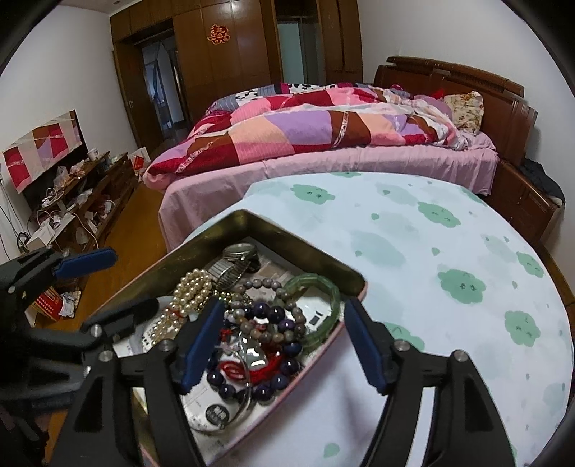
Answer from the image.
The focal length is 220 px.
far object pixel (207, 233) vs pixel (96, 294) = Pixel (96, 294)
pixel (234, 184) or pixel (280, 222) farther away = Pixel (234, 184)
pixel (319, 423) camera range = 0.120 meters
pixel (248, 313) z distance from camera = 0.171 meters
